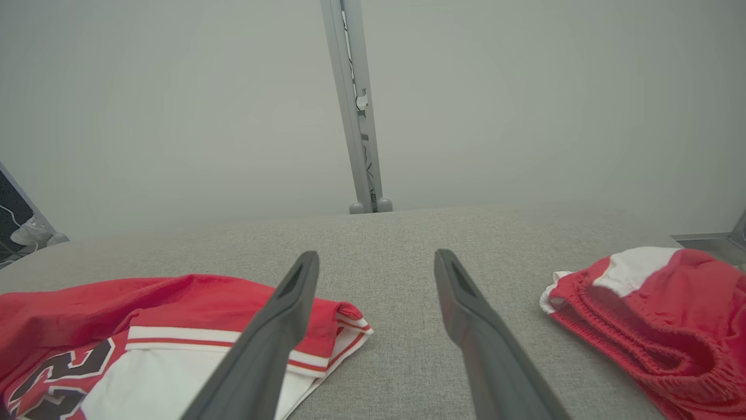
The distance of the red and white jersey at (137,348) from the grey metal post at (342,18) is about 61 centimetres.
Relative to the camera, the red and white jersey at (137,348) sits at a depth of 21 centimetres.
